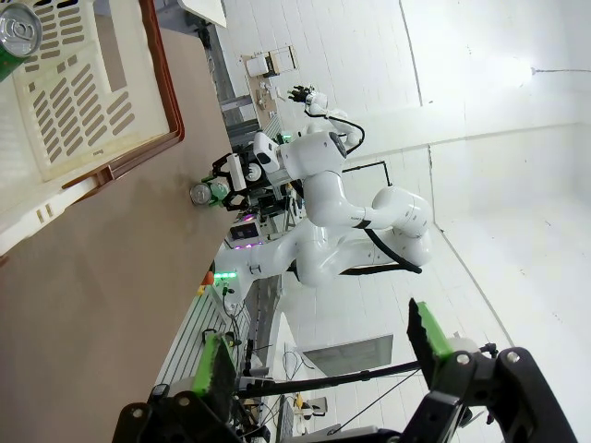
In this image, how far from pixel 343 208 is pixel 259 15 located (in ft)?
10.640

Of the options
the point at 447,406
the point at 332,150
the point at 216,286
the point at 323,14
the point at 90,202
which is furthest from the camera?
the point at 323,14

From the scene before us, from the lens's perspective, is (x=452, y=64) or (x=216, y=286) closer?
(x=216, y=286)

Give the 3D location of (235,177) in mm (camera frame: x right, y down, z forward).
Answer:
(-137, -124, 664)

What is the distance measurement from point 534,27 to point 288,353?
170.27 inches

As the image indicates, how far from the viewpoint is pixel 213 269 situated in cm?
108.7

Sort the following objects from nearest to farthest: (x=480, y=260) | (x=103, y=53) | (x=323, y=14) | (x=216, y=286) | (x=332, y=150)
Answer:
(x=103, y=53) → (x=332, y=150) → (x=216, y=286) → (x=323, y=14) → (x=480, y=260)

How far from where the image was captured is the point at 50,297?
301 mm

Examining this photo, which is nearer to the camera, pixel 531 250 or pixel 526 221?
pixel 531 250

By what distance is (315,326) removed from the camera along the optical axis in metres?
3.304

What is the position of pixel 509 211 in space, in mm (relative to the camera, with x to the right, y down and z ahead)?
(2744, -352, 3824)

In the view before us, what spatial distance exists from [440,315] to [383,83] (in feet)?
8.120

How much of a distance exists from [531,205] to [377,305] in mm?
2654

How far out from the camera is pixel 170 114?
28.4 centimetres

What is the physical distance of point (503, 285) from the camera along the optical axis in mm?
2949

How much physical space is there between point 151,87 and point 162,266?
0.373 metres

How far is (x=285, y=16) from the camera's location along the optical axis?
296.2 centimetres

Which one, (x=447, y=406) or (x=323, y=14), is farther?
(x=323, y=14)

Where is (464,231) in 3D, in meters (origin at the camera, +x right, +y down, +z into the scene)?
(2.020, -0.089, 3.799)

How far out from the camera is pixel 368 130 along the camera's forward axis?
3.557 metres

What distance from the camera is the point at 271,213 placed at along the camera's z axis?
2.702 meters

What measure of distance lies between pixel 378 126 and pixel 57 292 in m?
3.645

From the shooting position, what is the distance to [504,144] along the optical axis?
11.421ft
